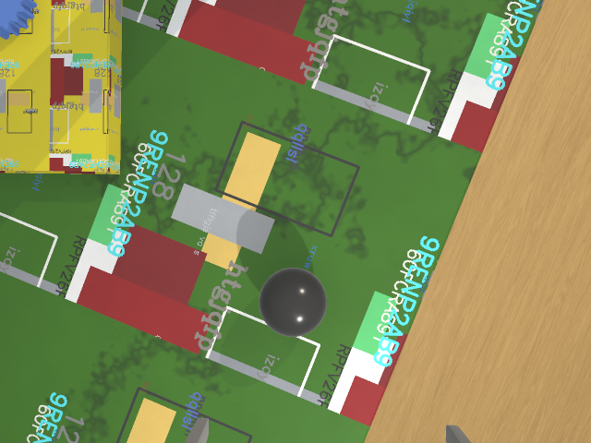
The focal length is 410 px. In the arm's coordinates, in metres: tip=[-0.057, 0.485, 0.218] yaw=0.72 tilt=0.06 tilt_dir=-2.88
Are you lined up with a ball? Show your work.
Ball: at (293, 302)
Where the gripper would land: (323, 318)
Gap right in the image ~ -0.018 m
Gap up in the image ~ 0.013 m
Image right, in the arm's axes = (cos(yaw), sin(yaw)) = (cos(0.72), sin(0.72)) = (0.752, 0.659)
Image up, in the arm's axes = (-sin(yaw), cos(yaw)) = (-0.659, 0.752)
Move = gap right * image right + gap up * image up = -0.018 * (0.752, 0.659) + 0.013 * (-0.659, 0.752) = (-0.022, -0.002) m
Goal = tip + move = (-0.057, 0.485) + (-0.022, -0.002) = (-0.079, 0.483) m
Distance to move = sqrt((-0.022)**2 + (-0.002)**2) = 0.022 m
Lined up (within 0.02 m)? 0.022 >= 0.02, so no
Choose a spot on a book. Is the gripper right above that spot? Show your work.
Book: at (63, 89)
Where the gripper would land: (323, 318)
Gap right in the image ~ -0.174 m
Gap up in the image ~ 0.142 m
Image right, in the arm's axes = (cos(yaw), sin(yaw)) = (cos(0.72), sin(0.72)) = (0.752, 0.659)
Image up, in the arm's axes = (-sin(yaw), cos(yaw)) = (-0.659, 0.752)
Move = gap right * image right + gap up * image up = -0.174 * (0.752, 0.659) + 0.142 * (-0.659, 0.752) = (-0.224, -0.008) m
Goal = tip + move = (-0.057, 0.485) + (-0.224, -0.008) = (-0.281, 0.477) m
Distance to move = sqrt((-0.224)**2 + (-0.008)**2) = 0.224 m
Lined up (within 0.02 m)? 0.224 >= 0.02, so no
